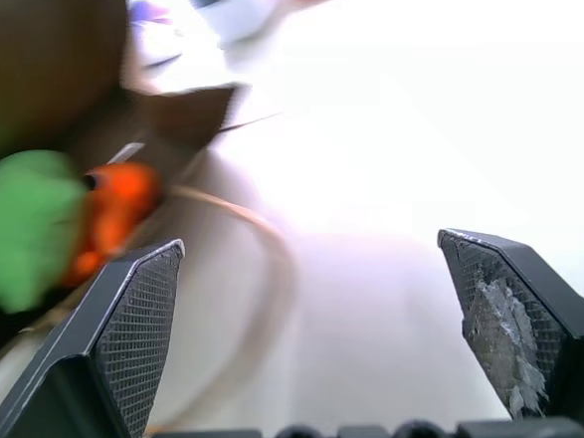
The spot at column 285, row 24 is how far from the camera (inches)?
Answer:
15.2 in
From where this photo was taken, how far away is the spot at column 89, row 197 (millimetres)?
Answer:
220 mm
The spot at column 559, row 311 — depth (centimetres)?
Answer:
6.2 cm
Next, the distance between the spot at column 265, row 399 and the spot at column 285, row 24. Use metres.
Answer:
0.346 m
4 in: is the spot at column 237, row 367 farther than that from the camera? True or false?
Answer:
True
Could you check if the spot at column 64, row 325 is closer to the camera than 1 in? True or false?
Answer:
False
